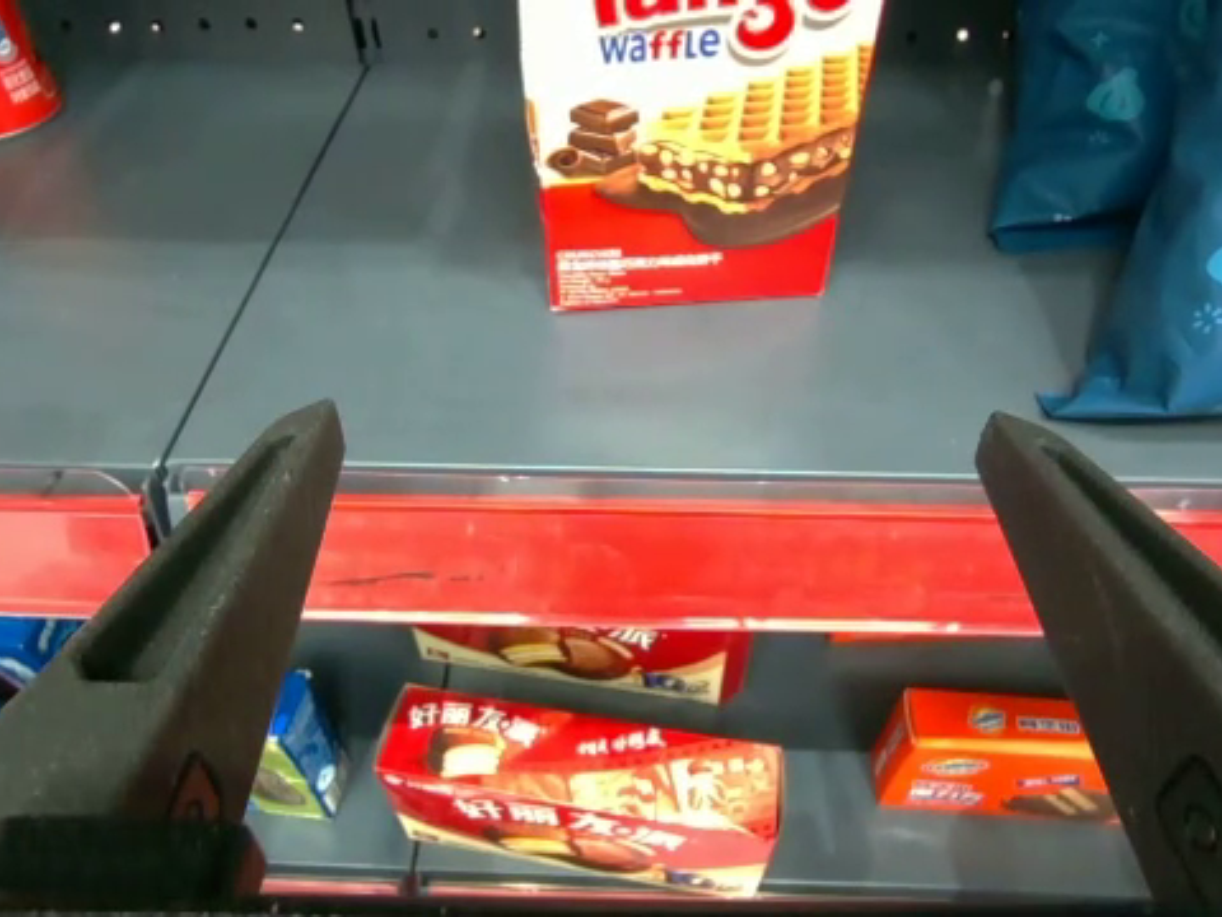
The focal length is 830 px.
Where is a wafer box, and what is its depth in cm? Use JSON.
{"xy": [693, 92], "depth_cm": 24.2}
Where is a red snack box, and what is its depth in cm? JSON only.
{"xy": [630, 801], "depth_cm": 49.0}
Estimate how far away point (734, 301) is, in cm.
29.9
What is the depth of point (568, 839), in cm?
51.8
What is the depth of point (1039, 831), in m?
0.57
